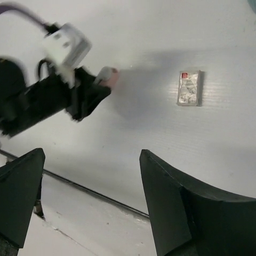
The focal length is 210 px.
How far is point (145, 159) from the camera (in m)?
0.132
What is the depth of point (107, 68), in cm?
40.4
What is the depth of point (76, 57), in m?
0.265
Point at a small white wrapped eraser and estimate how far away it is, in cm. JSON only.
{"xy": [188, 88], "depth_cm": 32.3}
